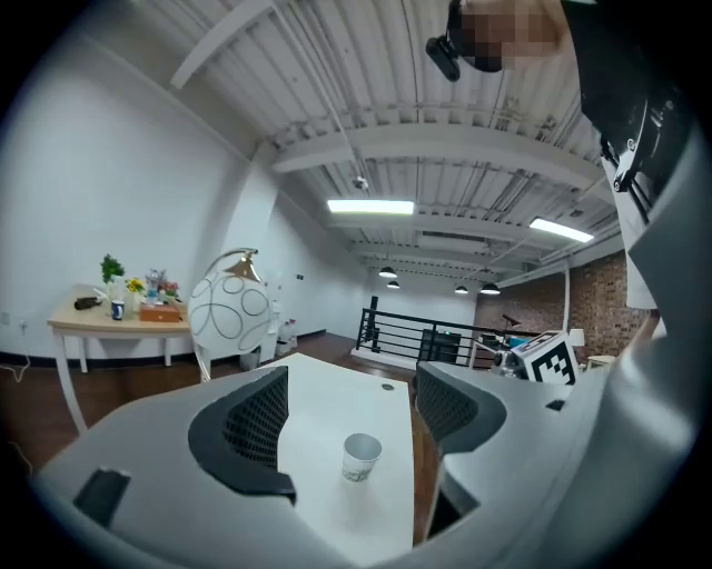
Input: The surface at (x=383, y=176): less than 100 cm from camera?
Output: no
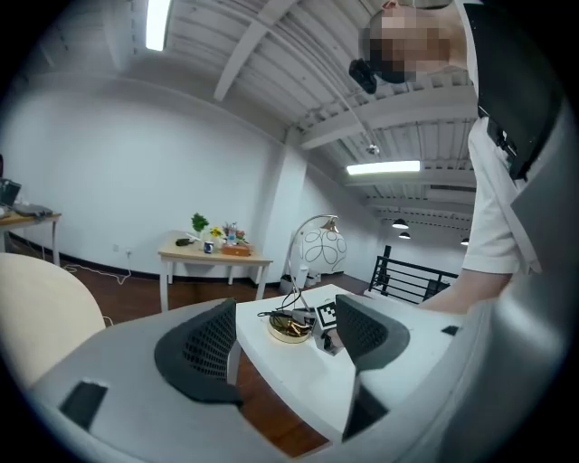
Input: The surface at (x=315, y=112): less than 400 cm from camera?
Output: yes
